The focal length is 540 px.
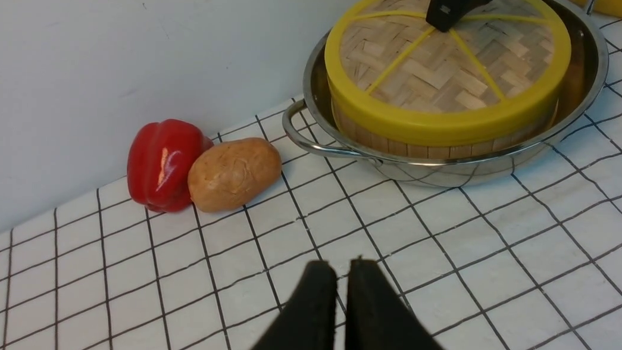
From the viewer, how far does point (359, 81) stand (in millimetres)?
464

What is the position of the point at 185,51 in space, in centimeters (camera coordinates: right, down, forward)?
(-12.6, -12.4, 54.4)

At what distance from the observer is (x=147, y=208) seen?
554 millimetres

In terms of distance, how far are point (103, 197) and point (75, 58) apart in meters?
0.152

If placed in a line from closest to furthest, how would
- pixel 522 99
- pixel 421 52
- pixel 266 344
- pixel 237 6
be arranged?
pixel 266 344
pixel 522 99
pixel 421 52
pixel 237 6

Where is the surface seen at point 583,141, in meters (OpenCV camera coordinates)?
(0.251, -0.030, 0.489)

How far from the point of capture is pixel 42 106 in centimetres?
52.2

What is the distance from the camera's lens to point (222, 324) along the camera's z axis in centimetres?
44.4

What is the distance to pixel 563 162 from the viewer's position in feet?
1.566

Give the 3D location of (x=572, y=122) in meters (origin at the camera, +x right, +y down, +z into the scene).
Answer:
(0.208, -0.042, 0.423)

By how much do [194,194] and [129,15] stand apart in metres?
0.176

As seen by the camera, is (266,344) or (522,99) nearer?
(266,344)

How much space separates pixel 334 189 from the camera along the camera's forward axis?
515 millimetres

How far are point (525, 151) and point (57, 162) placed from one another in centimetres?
45.5

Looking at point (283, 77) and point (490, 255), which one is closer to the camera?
point (490, 255)

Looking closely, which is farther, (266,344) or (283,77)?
(283,77)

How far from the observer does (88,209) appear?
57.3 cm

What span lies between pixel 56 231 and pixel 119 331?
0.518 ft

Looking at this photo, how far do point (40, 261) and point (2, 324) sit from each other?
67 millimetres

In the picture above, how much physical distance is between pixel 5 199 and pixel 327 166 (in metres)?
0.335

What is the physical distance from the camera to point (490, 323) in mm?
395

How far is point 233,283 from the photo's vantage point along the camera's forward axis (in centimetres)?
46.9

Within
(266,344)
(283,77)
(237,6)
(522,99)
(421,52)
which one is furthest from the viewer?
(283,77)
